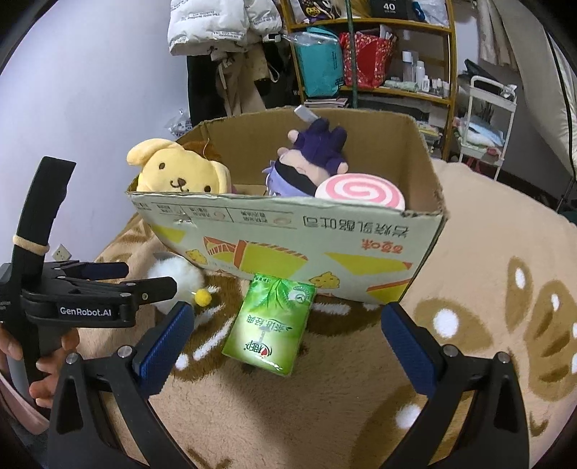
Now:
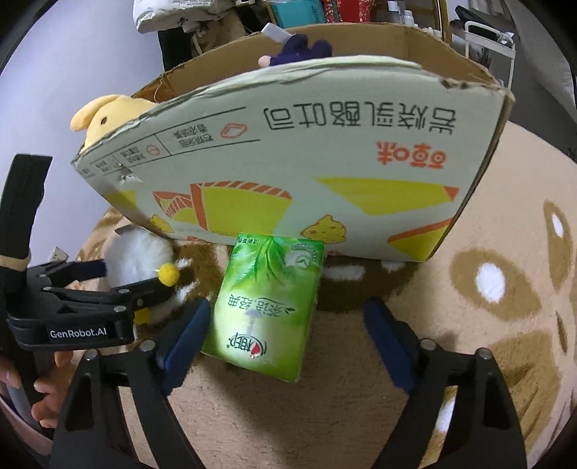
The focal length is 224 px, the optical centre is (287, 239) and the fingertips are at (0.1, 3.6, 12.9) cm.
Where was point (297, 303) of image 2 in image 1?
[293, 324]
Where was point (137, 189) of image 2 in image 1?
[189, 231]
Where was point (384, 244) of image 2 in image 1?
[364, 292]
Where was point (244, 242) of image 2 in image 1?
[260, 280]
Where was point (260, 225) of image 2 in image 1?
[281, 272]
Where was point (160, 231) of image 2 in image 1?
[194, 261]
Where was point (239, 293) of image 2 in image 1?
[255, 315]
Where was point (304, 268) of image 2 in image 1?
[300, 302]
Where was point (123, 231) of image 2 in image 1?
[164, 257]
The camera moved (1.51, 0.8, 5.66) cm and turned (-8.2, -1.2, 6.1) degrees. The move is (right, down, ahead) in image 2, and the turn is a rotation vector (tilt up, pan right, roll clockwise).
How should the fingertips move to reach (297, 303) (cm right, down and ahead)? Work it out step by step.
Match in image 1: (293, 324)
Lens distortion: too large to triangulate
Estimated depth: about 10.6 cm
Right of the camera = (x - centre x) * depth / focal length = (297 - 287) * 10.6 / 224 = 0.5 cm
Down from the camera = (y - centre y) * depth / focal length = (303 - 239) * 10.6 / 224 = 3.0 cm
Offset = (right, down, depth) - fingertips = (0.5, 3.0, 10.6) - (0.1, 3.6, 12.9) = (0.4, -0.6, -2.3) cm
If I closed now, would that point be between the fingertips? maybe
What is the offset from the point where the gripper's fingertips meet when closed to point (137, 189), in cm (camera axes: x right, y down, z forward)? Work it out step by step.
Match in image 1: (189, 231)
Lens distortion: too large to triangulate
Estimated depth: about 11.3 cm
Right of the camera: about -9.3 cm
Down from the camera: about -3.1 cm
Offset = (right, down, depth) - fingertips = (-9.3, -3.1, 11.3) - (0.1, 3.6, 12.9) = (-9.4, -6.7, -1.6) cm
If I closed now, would that point be between the fingertips? no
